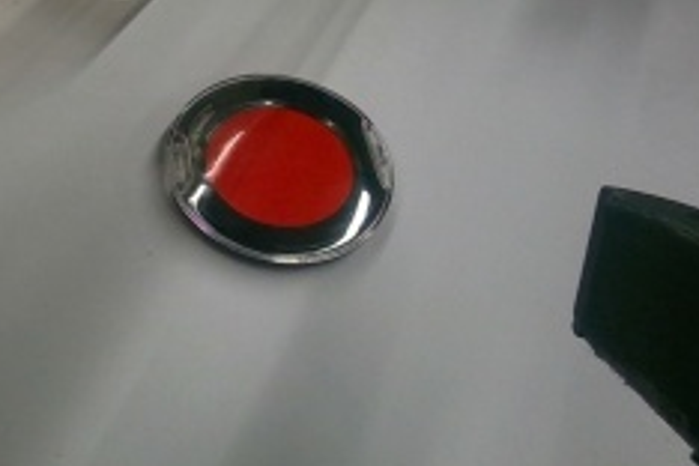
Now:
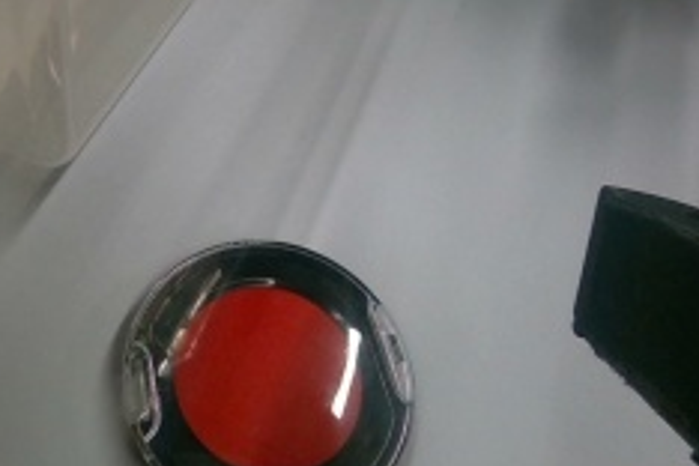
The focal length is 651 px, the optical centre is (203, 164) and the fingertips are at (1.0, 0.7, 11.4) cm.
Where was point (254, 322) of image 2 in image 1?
[271, 130]
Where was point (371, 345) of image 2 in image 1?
[363, 150]
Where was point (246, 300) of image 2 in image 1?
[266, 115]
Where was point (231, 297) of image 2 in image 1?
[255, 112]
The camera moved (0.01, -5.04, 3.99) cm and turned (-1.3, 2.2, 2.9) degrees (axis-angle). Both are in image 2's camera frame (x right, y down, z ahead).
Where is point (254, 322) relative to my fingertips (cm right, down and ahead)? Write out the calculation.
Same point in image 1: (271, 130)
Lens distortion: small
Corrected for the turn = (271, 130) rotated by (1.3, -2.2, -2.9) degrees = (244, 113)
Shift in y = 113 − 322 = -209 px
Pixels from centre = 113 − 164 = -51 px
Depth = (focal length × move down − pixels from centre × move ahead) ÷ shift = (651 × (-5.04) − (-51) × 3.99) ÷ (-209) = (-3281.04 − (-203.49)) ÷ (-209) = -3077.55 ÷ (-209) = 14.7 cm
Right of the camera = (x − centre x) × depth ÷ focal length = (254 − 203) × 14.7 ÷ 651 = 1.2 cm
Down from the camera = (y − centre y) × depth ÷ focal length = (322 − 164) × 14.7 ÷ 651 = 3.6 cm
From the fingertips = (right, down, depth) − fingertips = (1.2, 3.6, 14.7) − (1.0, 0.7, 11.4) = (0.2, 2.9, 3.3) cm
Between the fingers? no
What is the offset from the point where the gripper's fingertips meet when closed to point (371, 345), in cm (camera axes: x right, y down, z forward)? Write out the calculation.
Same point in image 1: (363, 150)
Lens distortion: small
Corrected for the turn = (363, 150) rotated by (1.3, -2.2, -2.9) degrees = (336, 128)
Shift in y = 128 − 345 = -217 px
Pixels from centre = 128 − 164 = -36 px
Depth = (focal length × move down − pixels from centre × move ahead) ÷ shift = (651 × (-5.04) − (-36) × 3.99) ÷ (-217) = (-3281.04 − (-143.64)) ÷ (-217) = -3137.4 ÷ (-217) = 14.5 cm
Right of the camera = (x − centre x) × depth ÷ focal length = (371 − 203) × 14.5 ÷ 651 = 3.7 cm
Down from the camera = (y − centre y) × depth ÷ focal length = (345 − 164) × 14.5 ÷ 651 = 4.0 cm
From the fingertips = (right, down, depth) − fingertips = (3.7, 4.0, 14.5) − (1.0, 0.7, 11.4) = (2.7, 3.3, 3.1) cm
Between the fingers? no
